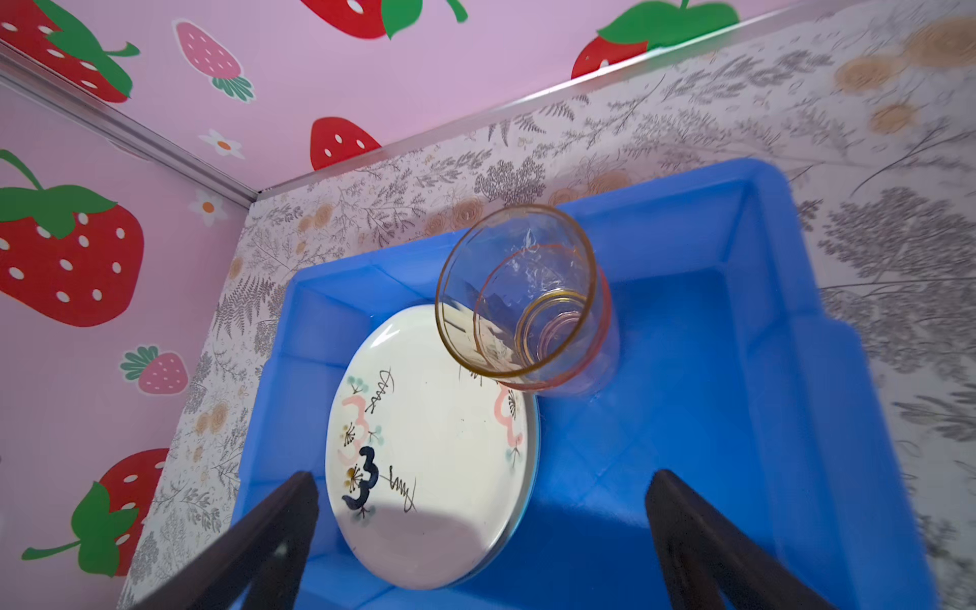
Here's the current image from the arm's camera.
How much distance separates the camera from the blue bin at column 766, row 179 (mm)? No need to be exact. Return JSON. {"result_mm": 157}
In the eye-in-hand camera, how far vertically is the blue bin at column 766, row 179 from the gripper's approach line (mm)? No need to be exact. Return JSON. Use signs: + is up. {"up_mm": 62}
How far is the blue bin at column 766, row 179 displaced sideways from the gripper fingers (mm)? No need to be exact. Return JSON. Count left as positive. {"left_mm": -132}
